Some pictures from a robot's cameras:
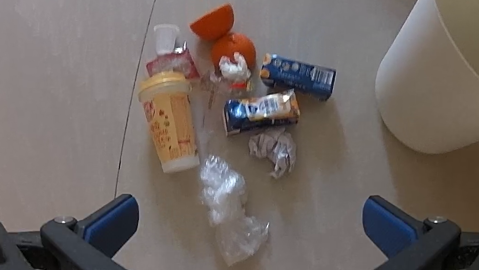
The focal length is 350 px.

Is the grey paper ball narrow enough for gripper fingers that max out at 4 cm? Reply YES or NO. NO
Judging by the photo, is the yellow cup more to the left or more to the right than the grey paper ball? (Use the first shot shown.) left
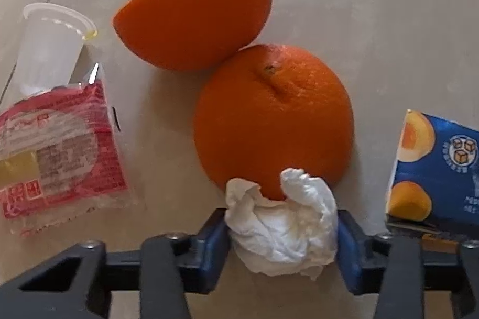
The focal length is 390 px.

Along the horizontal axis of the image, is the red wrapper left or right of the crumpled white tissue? left
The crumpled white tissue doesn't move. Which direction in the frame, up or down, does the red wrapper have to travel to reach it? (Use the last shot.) down
